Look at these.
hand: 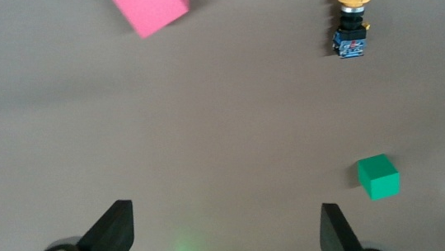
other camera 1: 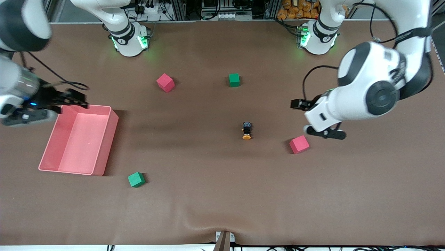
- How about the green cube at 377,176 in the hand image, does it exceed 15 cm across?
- no
